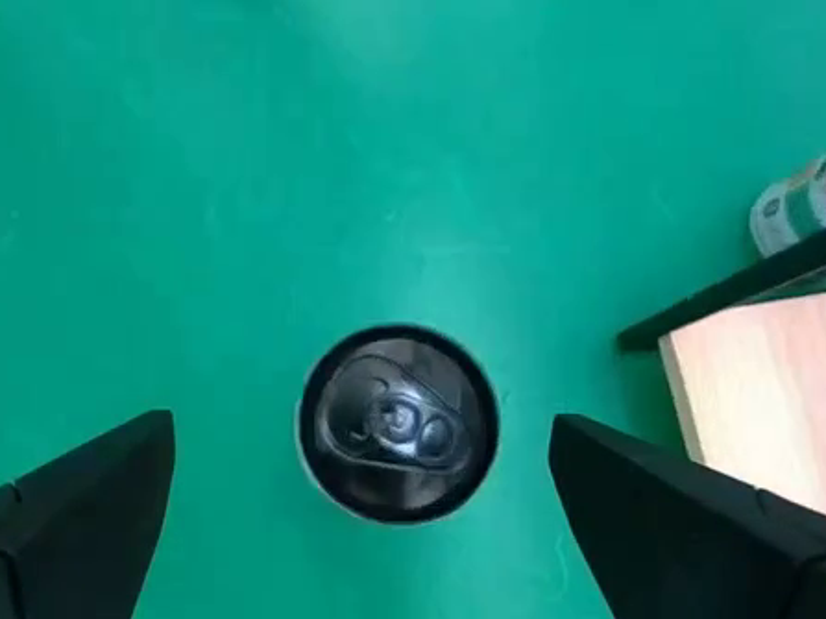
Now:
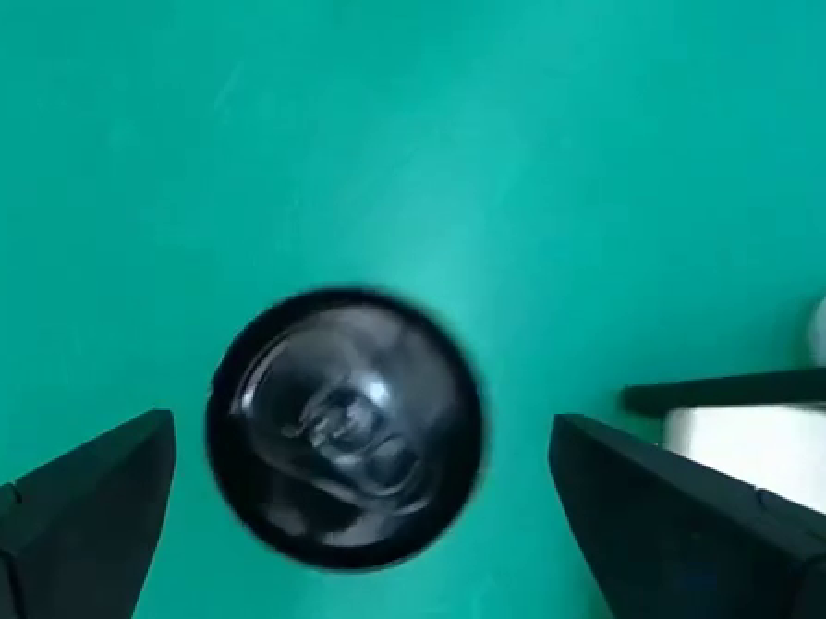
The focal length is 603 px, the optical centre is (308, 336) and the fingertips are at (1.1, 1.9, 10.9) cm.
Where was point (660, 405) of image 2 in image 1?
[650, 338]
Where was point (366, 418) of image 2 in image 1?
[409, 415]
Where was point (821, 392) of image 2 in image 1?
[770, 282]
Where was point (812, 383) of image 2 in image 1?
[761, 277]
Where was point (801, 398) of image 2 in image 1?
[756, 291]
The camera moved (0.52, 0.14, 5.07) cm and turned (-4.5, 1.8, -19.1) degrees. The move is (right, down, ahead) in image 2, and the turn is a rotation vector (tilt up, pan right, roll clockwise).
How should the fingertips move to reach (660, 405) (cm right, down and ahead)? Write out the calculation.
Match in image 1: (650, 338)
Lens distortion: small
Without the rotation = (650, 338) rotated by (4.5, -1.8, 19.1) degrees = (613, 398)
Parallax in x = 613 - 660 = -47 px
Pixels from centre = 613 - 308 = 305 px
Depth = (focal length · move right - pixels from centre · move ahead) / parallax = (603 · 0.52 - 305 · 5.07) / (-47) = (313.56 - 1546.35) / (-47) = -1232.79 / (-47) = 26.2 cm
Right of the camera ≈ 15.5 cm
Down from the camera ≈ 3.1 cm
From the fingertips = (right, down, depth) - fingertips = (15.5, 3.1, 26.2) - (1.1, 1.9, 10.9) = (14.4, 1.2, 15.3) cm
Would the fingertips close on that exact spot? no
